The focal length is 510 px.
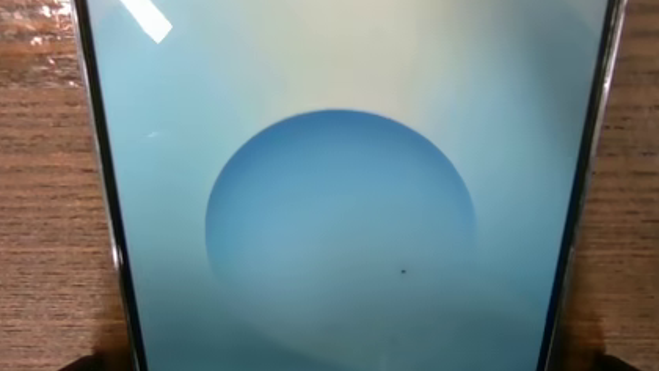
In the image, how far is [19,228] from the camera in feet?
0.289

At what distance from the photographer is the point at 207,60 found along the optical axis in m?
0.074

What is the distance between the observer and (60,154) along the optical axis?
83 mm

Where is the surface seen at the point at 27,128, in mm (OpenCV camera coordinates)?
(-47, -9, 82)

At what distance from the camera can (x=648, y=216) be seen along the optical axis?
0.271 feet

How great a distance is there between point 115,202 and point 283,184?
2.8cm

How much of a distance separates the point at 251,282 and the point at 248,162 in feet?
0.068

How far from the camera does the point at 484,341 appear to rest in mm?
88

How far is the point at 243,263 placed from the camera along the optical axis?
84mm

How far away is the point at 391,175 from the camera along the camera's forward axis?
7.9cm

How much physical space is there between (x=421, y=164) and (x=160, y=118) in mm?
40

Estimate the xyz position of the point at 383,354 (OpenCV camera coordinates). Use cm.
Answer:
(1.0, 3.0, 9.0)

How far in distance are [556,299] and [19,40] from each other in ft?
0.313

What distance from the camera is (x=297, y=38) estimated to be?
0.073 m

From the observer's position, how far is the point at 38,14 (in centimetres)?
7.6

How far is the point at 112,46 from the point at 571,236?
0.254 ft

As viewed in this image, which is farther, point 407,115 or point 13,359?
point 13,359

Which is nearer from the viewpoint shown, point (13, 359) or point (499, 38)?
point (499, 38)

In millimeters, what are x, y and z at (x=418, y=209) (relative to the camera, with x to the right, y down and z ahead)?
(14, 4, 80)

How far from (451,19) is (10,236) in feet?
0.264
